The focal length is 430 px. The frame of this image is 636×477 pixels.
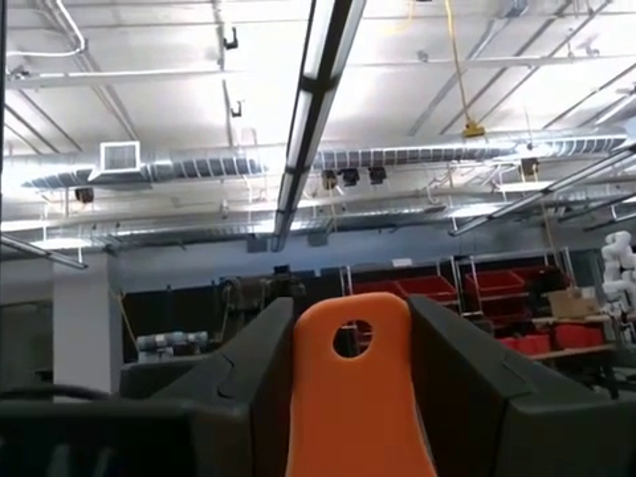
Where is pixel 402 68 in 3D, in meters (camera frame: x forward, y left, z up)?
(3.303, -0.640, 1.301)

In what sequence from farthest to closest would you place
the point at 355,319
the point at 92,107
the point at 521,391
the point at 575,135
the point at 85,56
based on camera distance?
the point at 575,135
the point at 92,107
the point at 85,56
the point at 355,319
the point at 521,391

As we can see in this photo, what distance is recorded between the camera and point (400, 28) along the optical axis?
9.488 feet

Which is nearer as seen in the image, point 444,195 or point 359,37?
point 359,37

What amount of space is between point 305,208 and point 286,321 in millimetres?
4725

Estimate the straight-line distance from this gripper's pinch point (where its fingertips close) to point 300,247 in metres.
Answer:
4.875

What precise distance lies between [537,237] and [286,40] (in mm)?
3768

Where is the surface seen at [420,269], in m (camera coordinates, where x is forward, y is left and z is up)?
(4.427, -1.045, -0.318)

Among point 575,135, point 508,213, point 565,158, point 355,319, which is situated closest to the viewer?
point 355,319

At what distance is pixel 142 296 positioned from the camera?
4.561 metres

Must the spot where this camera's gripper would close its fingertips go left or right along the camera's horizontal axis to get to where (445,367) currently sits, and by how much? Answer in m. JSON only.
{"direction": "right", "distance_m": 0.017}

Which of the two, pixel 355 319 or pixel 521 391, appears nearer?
pixel 521 391

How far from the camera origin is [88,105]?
3.254 m

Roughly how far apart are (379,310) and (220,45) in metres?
3.127

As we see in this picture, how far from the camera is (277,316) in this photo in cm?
9.2

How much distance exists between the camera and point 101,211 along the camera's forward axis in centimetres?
456.4

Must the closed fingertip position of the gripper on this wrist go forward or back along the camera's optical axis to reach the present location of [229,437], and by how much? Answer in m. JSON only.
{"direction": "back", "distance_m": 0.057}

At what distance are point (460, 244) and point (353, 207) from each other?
4.429 feet

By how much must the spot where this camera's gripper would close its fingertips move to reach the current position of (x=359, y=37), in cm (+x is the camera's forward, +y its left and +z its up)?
(280.5, -27.4, 137.8)

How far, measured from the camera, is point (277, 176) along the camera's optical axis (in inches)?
176.20

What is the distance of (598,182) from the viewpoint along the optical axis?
4.742 meters

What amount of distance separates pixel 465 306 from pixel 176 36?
3.398m

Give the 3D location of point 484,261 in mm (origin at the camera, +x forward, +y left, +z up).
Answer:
(4616, -1762, -246)

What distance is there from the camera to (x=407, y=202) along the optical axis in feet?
15.907

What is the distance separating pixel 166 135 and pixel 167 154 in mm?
164

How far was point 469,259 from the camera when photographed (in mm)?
4529

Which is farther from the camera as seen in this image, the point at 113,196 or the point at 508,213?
the point at 508,213
